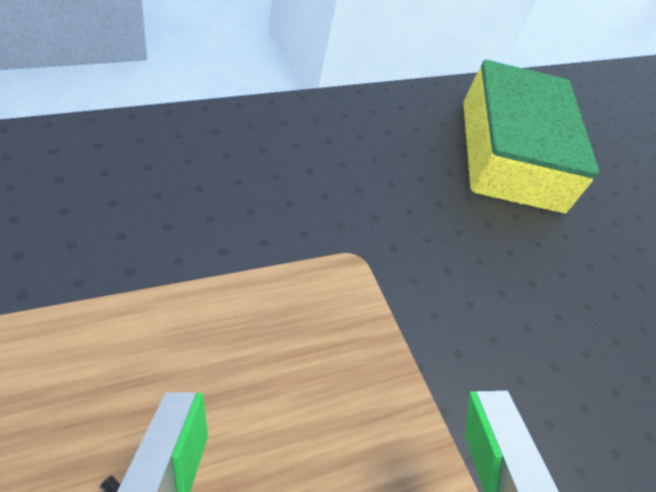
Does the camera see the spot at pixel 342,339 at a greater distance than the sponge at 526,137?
no

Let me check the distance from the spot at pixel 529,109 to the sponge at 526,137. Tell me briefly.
approx 1.3 inches

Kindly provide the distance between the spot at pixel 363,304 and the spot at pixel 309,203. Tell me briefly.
3.0 inches or so.

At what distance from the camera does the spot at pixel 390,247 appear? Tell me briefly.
Depth: 11.9 inches.

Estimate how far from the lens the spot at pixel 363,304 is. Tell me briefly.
10.6 inches from the camera.

